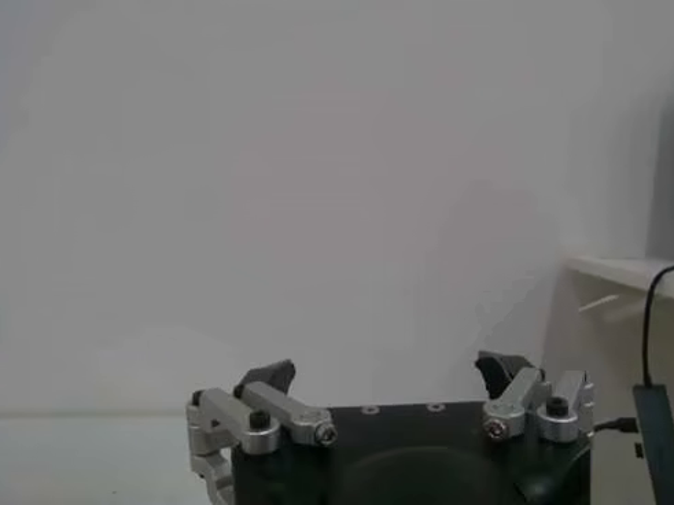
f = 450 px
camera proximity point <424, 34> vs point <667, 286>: point <667, 286>
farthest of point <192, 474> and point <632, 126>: point <632, 126>
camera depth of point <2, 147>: 55.4 cm
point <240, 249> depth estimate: 58.5 cm
